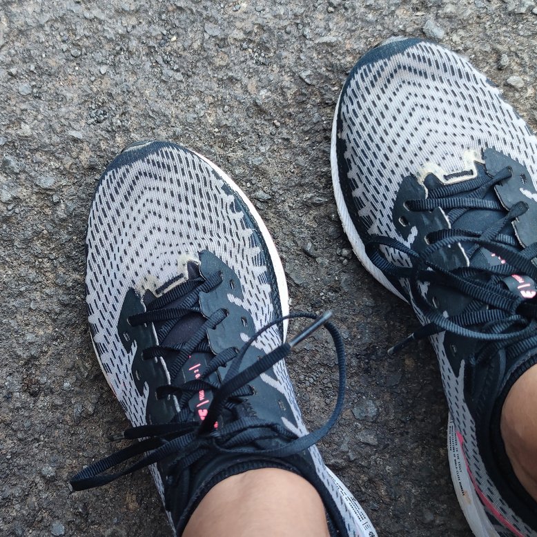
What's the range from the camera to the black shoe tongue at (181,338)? Roughly 43.8 cm from the viewpoint.
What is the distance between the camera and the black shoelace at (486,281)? Looks like 40.9 cm.
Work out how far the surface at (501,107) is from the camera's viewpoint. Approximately 44.6 cm.
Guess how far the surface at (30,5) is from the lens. Approximately 44.9 cm.
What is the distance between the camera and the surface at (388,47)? It's roughly 44.5 cm from the lens.
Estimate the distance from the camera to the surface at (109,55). About 44.9 cm.
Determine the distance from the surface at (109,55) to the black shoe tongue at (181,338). approx 17.1 cm
